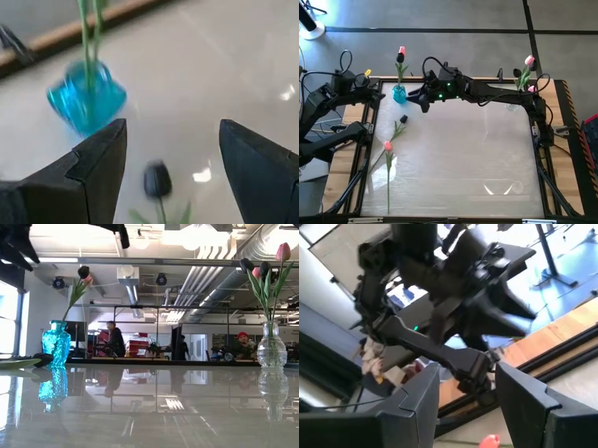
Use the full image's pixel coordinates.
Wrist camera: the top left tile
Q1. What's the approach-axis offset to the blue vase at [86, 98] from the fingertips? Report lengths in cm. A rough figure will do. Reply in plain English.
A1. Along where the gripper points, the separation between its tips and the blue vase at [86, 98] is 15 cm.

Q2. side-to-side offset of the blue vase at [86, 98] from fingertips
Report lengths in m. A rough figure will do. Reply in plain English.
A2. The off-center distance of the blue vase at [86, 98] from the gripper centerline is 0.08 m to the left.

